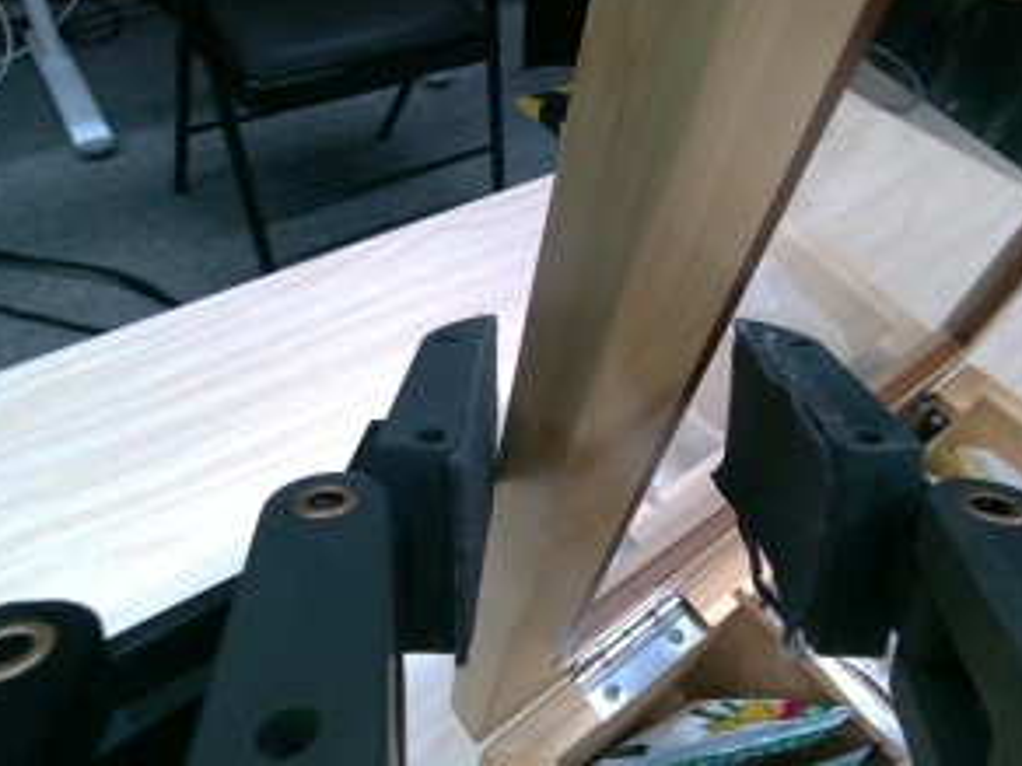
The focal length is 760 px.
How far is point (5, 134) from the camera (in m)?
1.44
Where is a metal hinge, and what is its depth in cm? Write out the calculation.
Location: (649, 641)
Edge pixels: (615, 626), (658, 677)
Span in pixels = √((658 − 615)² + (677 − 626)²) = 67 px
Real span ≈ 1.6 cm
Distance = focal length × real span / span in pixels = 760 × 1.6 / 67 = 18.1 cm
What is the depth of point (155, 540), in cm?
27.6
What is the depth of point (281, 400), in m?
0.33
